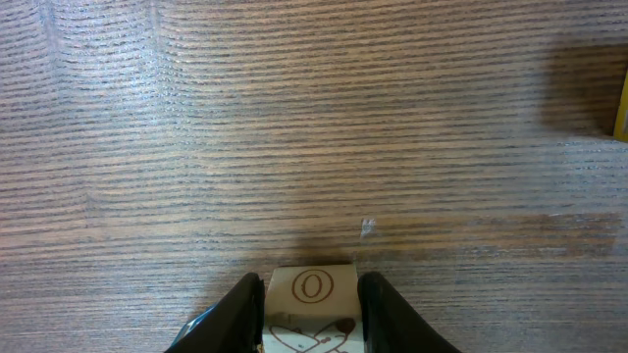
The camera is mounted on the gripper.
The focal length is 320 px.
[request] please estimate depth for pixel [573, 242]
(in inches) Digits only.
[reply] 4.5
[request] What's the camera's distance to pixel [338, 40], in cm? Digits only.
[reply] 10.2
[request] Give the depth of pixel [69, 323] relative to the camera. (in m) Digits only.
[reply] 0.134
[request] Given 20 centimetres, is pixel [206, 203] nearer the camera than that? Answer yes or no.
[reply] yes
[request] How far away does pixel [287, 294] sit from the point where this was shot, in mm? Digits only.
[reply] 101
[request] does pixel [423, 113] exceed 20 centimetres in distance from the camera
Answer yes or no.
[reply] no
